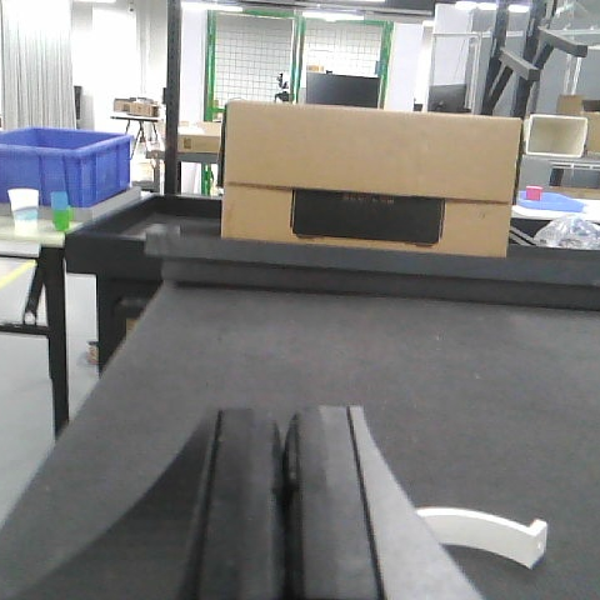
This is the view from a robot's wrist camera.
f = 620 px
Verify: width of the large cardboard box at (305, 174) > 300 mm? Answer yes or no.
no
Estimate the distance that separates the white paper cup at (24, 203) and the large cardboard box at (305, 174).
Approximately 801 mm.
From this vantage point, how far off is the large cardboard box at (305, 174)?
Roughly 981 mm.
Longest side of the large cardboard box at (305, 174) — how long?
457 mm end to end.
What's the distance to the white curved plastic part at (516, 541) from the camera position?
439 mm, roughly.
